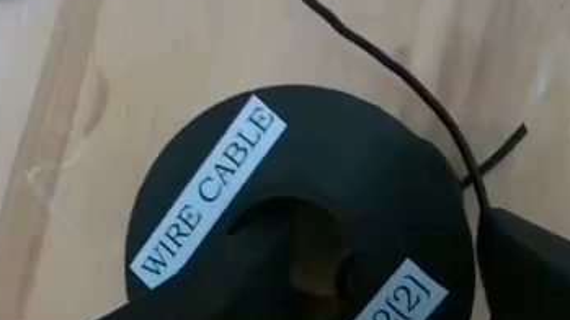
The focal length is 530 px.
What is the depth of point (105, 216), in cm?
14.3
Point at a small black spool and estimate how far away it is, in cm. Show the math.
Position in the image: (350, 164)
Opposite edges: (126, 257), (472, 257)
Apparent size = 472 − 126 = 346 px
True size ≈ 6.8 cm
Depth = focal length × true size / apparent size = 530 × 6.8 / 346 = 10.4 cm
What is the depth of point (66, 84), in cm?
14.8
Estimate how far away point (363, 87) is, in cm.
13.5
